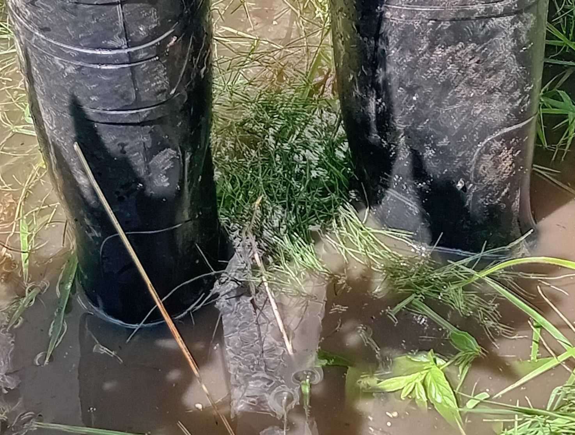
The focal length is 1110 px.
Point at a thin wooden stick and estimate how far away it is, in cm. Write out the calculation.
Pixel: (268, 289)
Edges: (256, 201), (291, 357)
Apparent size = √((291 − 256)² + (357 − 201)²) = 160 px
Physical size ≈ 10.9 cm
Depth = focal length × physical size ÷ apparent size = 1110 × 10.9 ÷ 160 = 75.6 cm
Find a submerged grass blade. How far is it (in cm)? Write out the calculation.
Pixel: (62, 303)
Edges: (47, 363), (73, 253)
Apparent size = √((73 − 47)² + (363 − 253)²) = 113 px
Physical size ≈ 8.4 cm
Depth = focal length × physical size ÷ apparent size = 1110 × 8.4 ÷ 113 = 82.5 cm
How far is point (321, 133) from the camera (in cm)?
91.3
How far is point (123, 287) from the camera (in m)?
0.790
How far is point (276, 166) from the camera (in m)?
0.889
